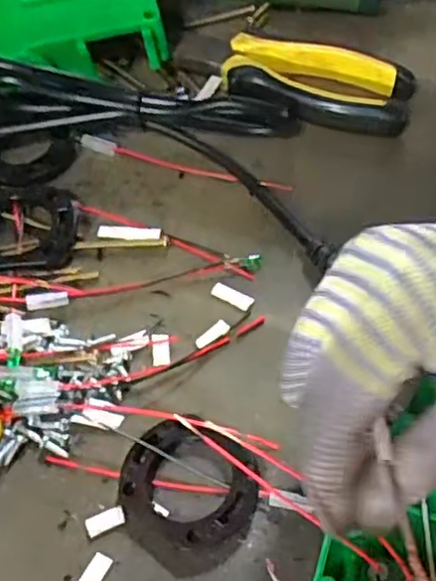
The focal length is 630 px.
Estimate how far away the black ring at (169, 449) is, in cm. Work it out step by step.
Edge pixels: (118, 485), (260, 485)
Physical span parallel to the image plane: about 6.0 cm
Span in pixels = 260 - 118 = 142 px
Distance from the camera = focal length * physical span / span in pixels = 630 * 6.0 / 142 = 26.6 cm
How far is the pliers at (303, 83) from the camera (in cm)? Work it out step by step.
Edge pixels: (223, 61), (410, 108)
Physical span parallel to the image plane: about 10.7 cm
Span in pixels = sqrt((410 - 223)^2 + (108 - 61)^2) = 193 px
Distance from the camera = focal length * physical span / span in pixels = 630 * 10.7 / 193 = 34.9 cm
